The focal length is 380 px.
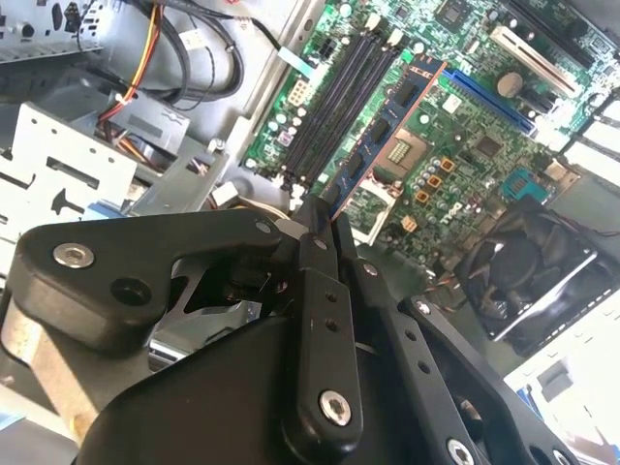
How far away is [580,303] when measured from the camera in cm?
24.9

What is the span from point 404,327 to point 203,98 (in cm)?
30.1

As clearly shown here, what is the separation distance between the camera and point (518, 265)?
287 mm

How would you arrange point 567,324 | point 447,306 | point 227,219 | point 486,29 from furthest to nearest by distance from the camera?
1. point 447,306
2. point 486,29
3. point 567,324
4. point 227,219

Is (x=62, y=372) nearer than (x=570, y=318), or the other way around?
(x=62, y=372)

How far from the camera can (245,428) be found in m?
0.060

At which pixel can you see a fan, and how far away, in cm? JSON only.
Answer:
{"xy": [529, 272], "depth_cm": 27.6}

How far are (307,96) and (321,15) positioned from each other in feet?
0.199

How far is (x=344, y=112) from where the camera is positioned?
0.327 meters

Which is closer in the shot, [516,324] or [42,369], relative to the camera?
[42,369]

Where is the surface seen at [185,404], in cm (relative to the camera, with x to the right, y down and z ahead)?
(-1.9, 2.7, 5.9)

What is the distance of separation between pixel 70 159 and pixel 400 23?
0.830 feet

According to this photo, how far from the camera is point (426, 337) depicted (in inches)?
4.14

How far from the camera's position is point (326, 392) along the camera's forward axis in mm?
64

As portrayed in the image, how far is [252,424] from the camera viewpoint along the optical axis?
6.1 centimetres

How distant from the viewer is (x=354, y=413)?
0.063m

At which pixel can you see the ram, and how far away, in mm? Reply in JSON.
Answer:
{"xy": [387, 130], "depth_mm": 142}

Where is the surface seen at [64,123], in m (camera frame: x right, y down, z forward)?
(-0.127, -0.056, 0.197)

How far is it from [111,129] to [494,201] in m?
0.347
